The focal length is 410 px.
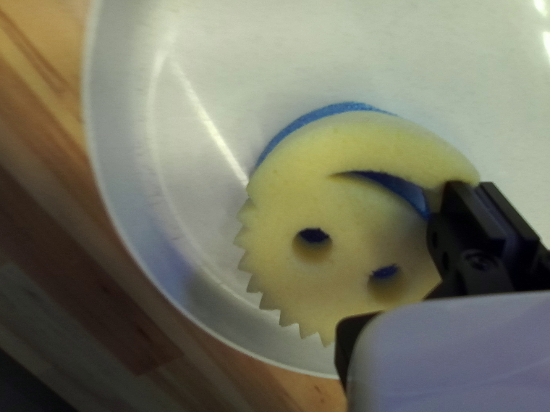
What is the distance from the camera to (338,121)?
0.142 m

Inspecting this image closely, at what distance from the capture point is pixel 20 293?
0.222 meters

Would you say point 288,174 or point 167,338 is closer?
point 288,174

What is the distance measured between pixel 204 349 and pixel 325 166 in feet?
0.486

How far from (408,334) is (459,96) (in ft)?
0.448

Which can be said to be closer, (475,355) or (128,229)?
(475,355)

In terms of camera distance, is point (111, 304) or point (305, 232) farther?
point (111, 304)

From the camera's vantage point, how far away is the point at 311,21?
6.34 inches

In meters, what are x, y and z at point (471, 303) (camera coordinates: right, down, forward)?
(0.038, 0.019, 0.075)

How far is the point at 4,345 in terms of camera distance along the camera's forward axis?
0.238m

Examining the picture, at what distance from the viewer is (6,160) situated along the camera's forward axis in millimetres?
190

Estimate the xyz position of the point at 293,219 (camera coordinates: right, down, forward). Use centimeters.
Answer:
(0.8, 0.5, 15.8)

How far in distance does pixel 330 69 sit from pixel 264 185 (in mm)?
59

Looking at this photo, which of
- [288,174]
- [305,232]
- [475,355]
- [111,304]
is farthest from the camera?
[111,304]

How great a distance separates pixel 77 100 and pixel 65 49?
0.020 m

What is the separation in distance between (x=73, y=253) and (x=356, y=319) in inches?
6.43

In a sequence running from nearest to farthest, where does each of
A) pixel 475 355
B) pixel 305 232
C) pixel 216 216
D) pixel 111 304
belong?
pixel 475 355 → pixel 305 232 → pixel 216 216 → pixel 111 304

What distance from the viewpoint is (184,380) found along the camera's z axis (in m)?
0.251

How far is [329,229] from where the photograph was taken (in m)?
0.158

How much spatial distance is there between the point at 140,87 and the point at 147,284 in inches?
4.07

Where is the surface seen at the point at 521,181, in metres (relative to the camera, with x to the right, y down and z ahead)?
(0.120, -0.012, 0.190)

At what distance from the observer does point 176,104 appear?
17.6cm

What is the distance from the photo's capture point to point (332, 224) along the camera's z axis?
15.7cm
